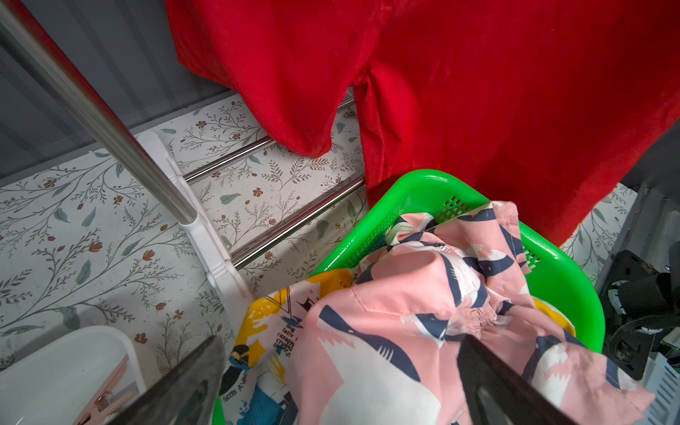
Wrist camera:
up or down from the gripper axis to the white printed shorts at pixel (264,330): Down.
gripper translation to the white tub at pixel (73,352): 264mm left / 135mm down / 89mm forward.
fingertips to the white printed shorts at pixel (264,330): 110mm.
